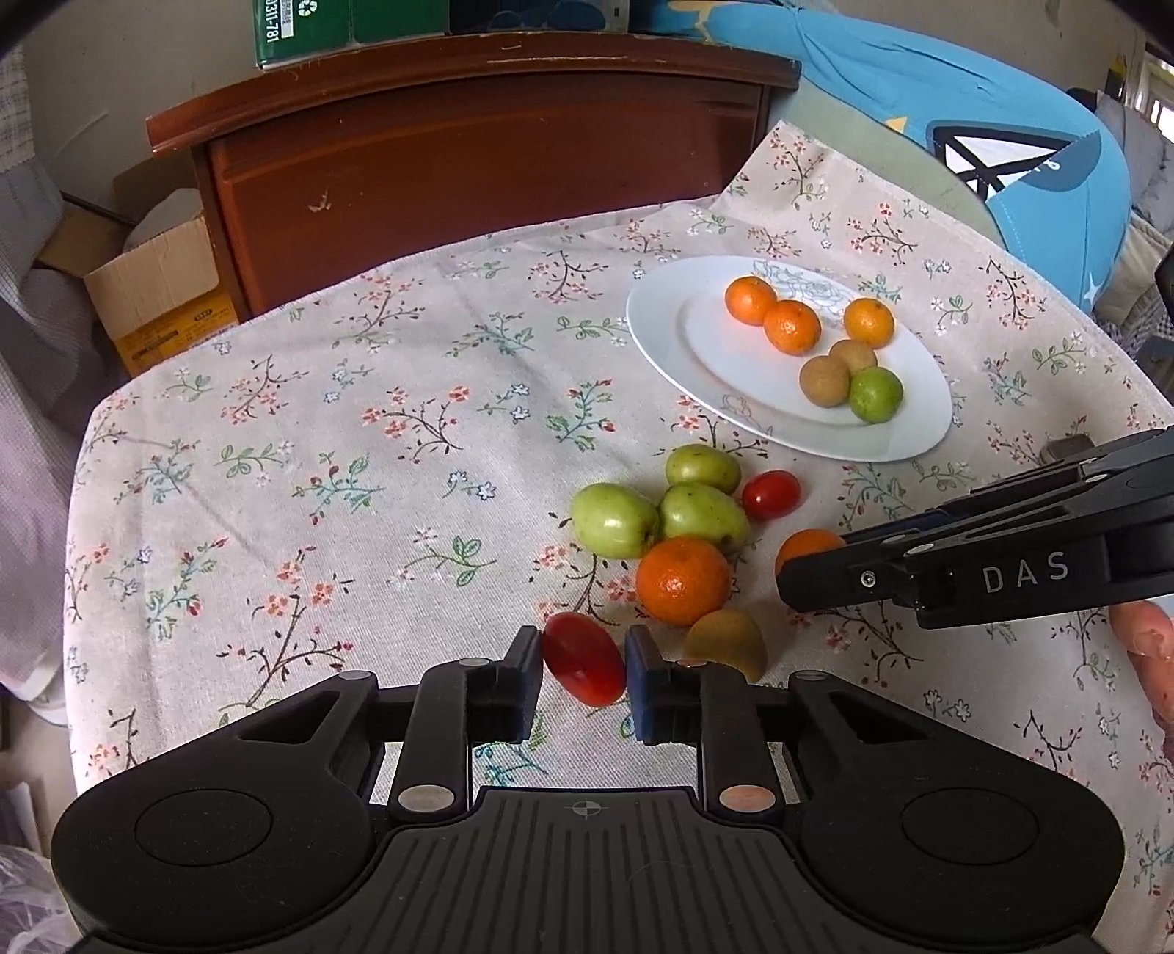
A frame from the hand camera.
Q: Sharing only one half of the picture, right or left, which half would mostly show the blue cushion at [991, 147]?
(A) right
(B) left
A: (A) right
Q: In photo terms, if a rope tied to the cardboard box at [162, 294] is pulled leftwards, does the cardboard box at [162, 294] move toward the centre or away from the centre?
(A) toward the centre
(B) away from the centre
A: (B) away from the centre
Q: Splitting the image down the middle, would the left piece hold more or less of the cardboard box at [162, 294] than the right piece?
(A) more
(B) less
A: (A) more
